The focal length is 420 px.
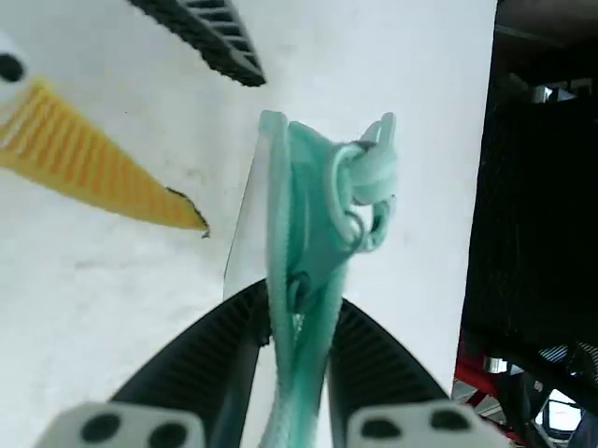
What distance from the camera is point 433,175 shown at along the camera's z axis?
0.477 metres

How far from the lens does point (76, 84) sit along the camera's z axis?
28.2 centimetres

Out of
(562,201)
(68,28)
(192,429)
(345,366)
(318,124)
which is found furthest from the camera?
(562,201)

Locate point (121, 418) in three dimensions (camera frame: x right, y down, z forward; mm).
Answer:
(-33, 35, 75)

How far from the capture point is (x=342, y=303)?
12.7 cm

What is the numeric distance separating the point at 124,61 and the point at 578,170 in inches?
22.44

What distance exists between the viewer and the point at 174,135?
325mm

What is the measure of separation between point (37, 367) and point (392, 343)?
29.9 centimetres

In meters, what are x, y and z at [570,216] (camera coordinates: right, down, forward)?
(0.363, -0.012, 0.584)

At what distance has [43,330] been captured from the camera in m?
0.300

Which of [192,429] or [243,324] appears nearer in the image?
[192,429]

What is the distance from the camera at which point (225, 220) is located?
0.355 metres

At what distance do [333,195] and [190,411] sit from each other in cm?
6.4

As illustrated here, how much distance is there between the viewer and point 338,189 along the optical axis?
0.119 m

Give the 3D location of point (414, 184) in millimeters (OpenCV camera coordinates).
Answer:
(118, -44, 463)

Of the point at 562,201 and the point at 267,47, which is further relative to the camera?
the point at 562,201

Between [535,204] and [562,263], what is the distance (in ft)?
0.303

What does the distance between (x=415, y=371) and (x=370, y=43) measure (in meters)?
0.366

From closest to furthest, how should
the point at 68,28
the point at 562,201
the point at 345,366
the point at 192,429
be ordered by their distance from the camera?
the point at 192,429 → the point at 345,366 → the point at 68,28 → the point at 562,201

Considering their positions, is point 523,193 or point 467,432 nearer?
point 467,432

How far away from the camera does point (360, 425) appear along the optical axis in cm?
7.7

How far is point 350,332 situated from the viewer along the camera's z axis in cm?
11.3

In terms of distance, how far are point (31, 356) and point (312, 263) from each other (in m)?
0.278
